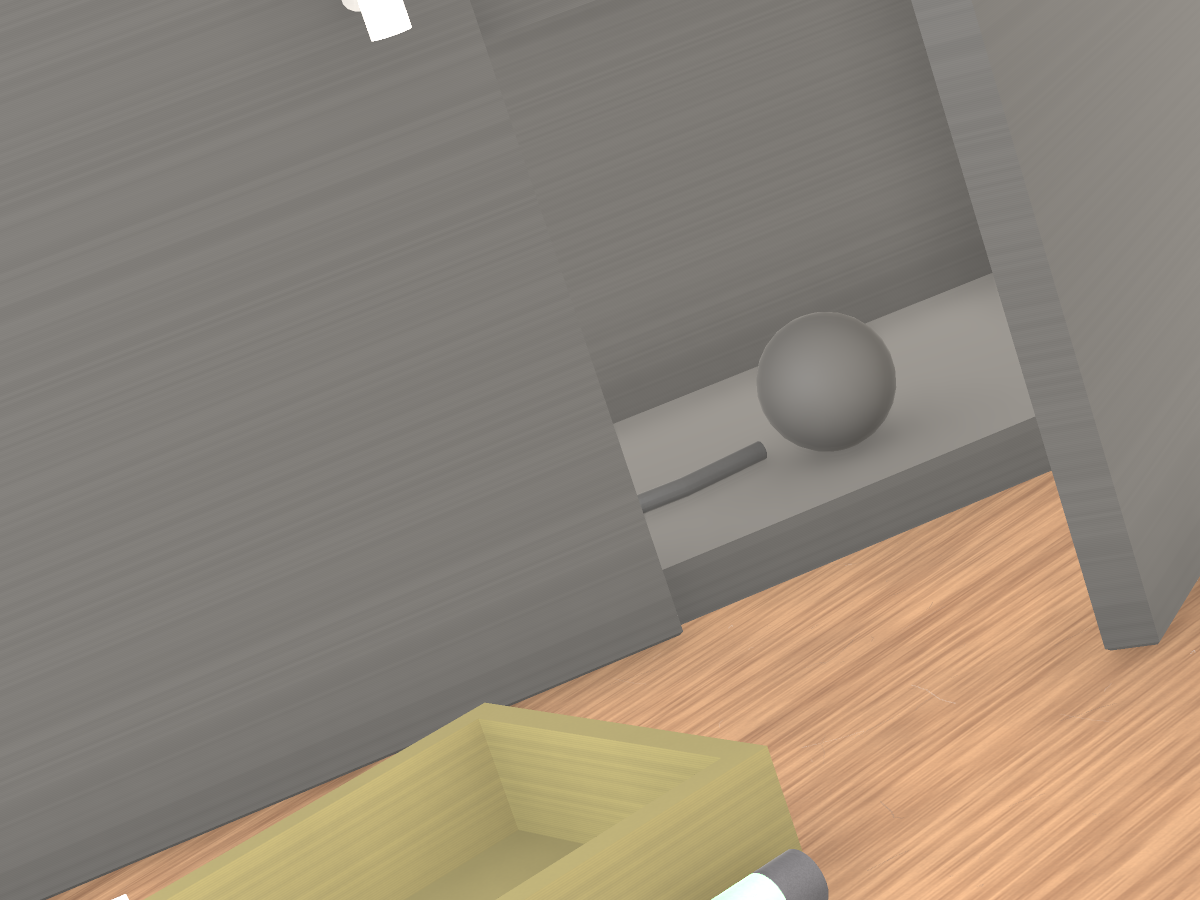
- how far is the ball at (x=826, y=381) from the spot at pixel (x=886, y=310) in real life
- 17.6cm.
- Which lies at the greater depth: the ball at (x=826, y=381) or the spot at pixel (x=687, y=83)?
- The spot at pixel (x=687, y=83).
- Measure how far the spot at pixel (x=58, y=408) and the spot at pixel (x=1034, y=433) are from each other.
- 28.8cm.
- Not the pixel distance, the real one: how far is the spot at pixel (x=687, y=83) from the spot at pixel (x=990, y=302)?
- 13.0cm.
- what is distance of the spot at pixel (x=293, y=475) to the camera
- 77.3cm.
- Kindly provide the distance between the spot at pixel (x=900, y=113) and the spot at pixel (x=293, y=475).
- 33.3cm.
